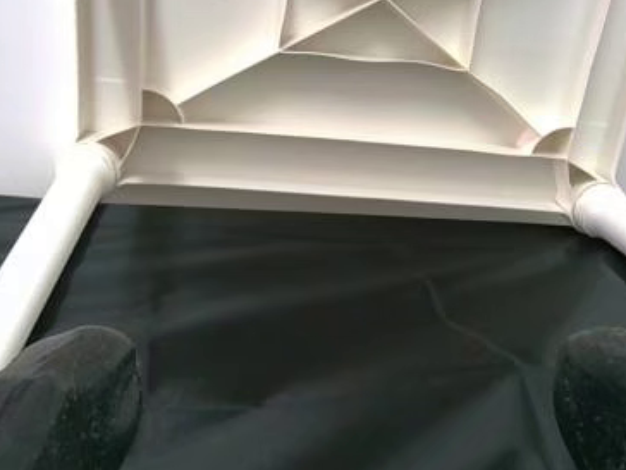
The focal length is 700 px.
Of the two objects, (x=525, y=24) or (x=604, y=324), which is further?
(x=525, y=24)

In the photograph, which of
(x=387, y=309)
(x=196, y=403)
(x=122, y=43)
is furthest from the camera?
(x=122, y=43)

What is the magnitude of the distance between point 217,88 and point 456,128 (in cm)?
19.9

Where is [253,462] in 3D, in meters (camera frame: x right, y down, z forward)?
(-0.025, 0.094, 0.287)

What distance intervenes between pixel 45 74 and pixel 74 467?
0.516 m

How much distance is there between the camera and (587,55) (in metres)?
0.592

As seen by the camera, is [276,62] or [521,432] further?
[276,62]

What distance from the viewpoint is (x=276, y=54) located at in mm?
547

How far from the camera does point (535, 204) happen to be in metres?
0.621

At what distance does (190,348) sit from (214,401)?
1.96 inches

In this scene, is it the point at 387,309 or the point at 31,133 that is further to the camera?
the point at 31,133

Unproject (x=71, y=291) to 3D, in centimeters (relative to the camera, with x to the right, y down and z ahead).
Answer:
(-14.1, 3.3, 40.5)

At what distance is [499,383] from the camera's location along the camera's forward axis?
1.222 feet

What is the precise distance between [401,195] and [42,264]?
307 mm

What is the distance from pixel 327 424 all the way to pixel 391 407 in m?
0.037

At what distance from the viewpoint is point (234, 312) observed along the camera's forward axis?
1.344 ft

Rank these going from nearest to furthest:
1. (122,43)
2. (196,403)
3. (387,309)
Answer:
(196,403)
(387,309)
(122,43)

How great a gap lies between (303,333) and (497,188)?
0.286 m

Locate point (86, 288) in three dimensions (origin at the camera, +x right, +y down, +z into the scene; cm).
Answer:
(-13.4, 3.2, 41.3)

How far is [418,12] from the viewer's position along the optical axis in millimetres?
556

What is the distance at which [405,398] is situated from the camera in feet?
1.135

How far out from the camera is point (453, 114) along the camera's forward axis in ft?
1.930

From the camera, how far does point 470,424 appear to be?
1.086 ft
